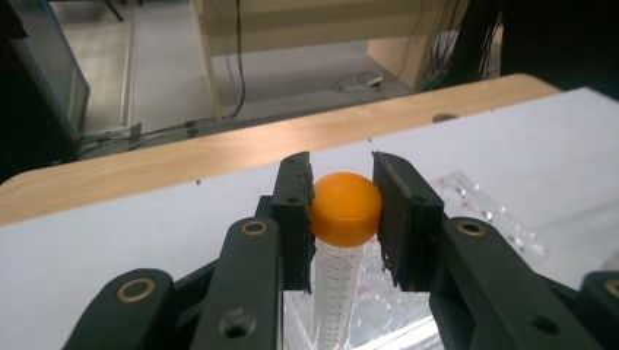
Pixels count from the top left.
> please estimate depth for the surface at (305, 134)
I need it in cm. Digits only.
42.1
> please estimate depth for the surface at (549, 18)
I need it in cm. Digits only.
110.4
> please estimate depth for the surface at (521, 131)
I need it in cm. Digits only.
40.6
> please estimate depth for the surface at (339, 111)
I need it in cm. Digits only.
46.7
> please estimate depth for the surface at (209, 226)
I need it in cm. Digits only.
28.1
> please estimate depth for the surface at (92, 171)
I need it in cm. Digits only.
35.5
